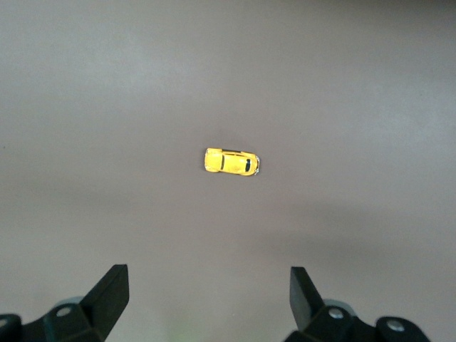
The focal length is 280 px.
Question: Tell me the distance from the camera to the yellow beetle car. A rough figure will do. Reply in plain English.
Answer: Approximately 537 millimetres.

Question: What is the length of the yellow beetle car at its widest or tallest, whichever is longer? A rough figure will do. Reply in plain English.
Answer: It comes to about 110 millimetres.

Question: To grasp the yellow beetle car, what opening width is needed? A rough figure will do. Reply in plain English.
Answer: 43 millimetres

